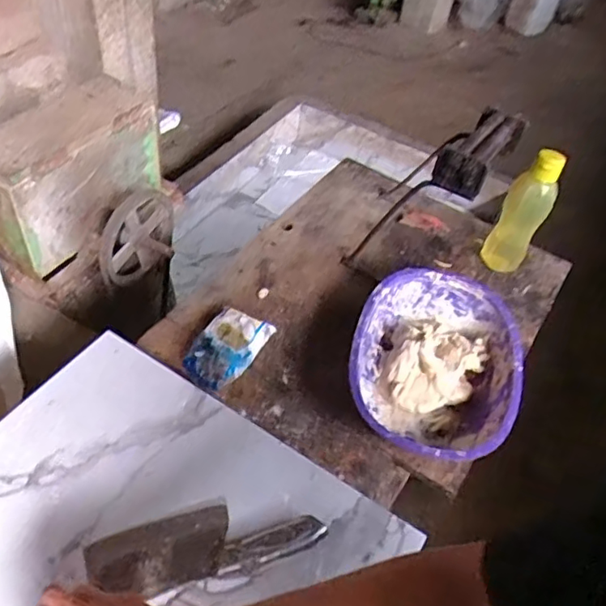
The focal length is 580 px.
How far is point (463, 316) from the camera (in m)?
0.769
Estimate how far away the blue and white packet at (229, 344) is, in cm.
81.6
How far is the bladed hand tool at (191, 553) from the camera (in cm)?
63.5
